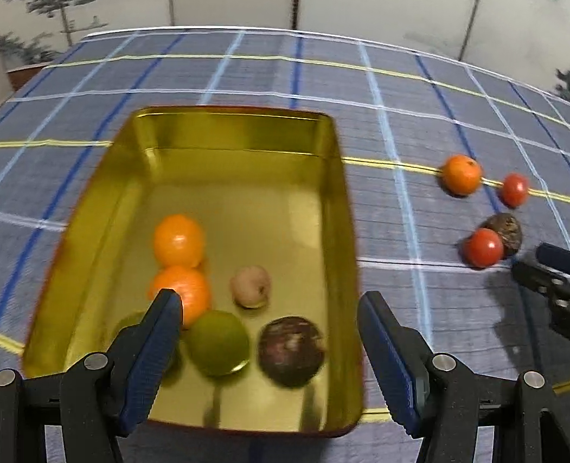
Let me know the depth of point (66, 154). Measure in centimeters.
Depth: 28.4 cm.
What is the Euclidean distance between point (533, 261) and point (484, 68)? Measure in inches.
About 31.8 in apart.
